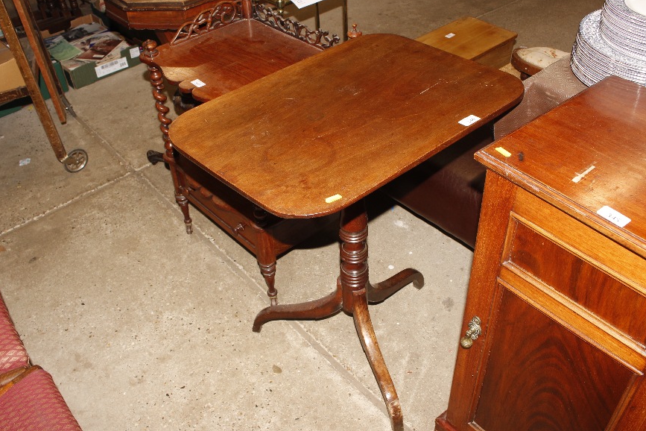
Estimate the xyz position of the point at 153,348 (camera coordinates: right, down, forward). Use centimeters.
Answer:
(-67, 52, 232)

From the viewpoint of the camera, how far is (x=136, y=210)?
297cm

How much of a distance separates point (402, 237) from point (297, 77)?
1106mm

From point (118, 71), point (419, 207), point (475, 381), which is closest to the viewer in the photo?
point (475, 381)

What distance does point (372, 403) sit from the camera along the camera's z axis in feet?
6.87

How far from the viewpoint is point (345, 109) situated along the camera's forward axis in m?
1.71

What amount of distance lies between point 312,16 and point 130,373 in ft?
10.9

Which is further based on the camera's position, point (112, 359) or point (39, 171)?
point (39, 171)

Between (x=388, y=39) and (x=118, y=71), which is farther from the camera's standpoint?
(x=118, y=71)

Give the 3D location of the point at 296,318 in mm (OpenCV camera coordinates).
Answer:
(-100, 397, 2263)

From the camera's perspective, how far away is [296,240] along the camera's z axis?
239 centimetres

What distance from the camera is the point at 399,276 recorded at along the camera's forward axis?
2408mm

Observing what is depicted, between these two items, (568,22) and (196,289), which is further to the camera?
(568,22)

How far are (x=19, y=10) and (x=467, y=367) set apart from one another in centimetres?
275

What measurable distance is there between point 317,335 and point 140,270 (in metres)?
0.89

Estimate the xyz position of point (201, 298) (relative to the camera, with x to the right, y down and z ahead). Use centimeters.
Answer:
(-52, 35, 251)

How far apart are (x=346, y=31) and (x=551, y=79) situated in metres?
1.23

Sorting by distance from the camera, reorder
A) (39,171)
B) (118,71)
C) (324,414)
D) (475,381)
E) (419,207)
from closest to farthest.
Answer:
(475,381) < (324,414) < (419,207) < (39,171) < (118,71)

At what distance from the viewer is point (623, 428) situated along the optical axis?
1281mm

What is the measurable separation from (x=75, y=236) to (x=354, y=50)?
5.45ft

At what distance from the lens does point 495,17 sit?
4.60m

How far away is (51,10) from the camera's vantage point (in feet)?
14.4

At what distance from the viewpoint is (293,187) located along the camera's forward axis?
4.74ft
